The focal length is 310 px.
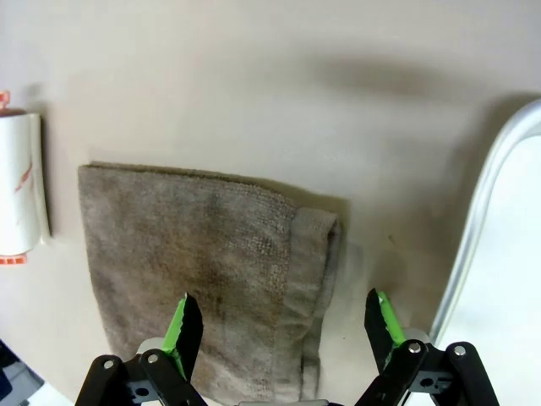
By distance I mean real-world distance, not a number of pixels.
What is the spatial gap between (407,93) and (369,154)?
32mm

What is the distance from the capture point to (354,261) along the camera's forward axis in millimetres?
142

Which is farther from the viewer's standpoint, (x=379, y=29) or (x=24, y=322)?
(x=24, y=322)

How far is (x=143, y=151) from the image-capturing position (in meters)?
0.164

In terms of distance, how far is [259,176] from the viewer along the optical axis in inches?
5.72

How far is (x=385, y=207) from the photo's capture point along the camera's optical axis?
0.130m

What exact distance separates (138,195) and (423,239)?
0.482 ft

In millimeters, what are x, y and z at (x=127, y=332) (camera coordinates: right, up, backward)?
(-105, -90, -198)

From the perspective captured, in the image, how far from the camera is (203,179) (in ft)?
0.475

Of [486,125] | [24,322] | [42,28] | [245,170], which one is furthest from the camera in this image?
[24,322]

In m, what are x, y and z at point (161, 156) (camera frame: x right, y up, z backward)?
(-0.060, 0.029, -0.160)

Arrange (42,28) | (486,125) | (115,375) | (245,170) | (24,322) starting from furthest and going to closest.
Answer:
1. (24,322)
2. (42,28)
3. (245,170)
4. (486,125)
5. (115,375)

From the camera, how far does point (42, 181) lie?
0.201 metres

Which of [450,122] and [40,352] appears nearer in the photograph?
[450,122]

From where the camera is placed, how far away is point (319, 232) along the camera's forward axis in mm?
124

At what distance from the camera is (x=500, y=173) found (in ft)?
0.345

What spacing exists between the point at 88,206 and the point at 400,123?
0.185 meters

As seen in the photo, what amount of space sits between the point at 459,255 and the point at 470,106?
0.207 ft

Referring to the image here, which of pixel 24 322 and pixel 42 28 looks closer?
pixel 42 28

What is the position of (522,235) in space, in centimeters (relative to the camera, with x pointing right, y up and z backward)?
(11.8, -1.2, -10.9)

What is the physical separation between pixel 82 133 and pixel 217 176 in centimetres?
10.8

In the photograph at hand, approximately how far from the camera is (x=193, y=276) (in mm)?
161

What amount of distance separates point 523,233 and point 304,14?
142 millimetres
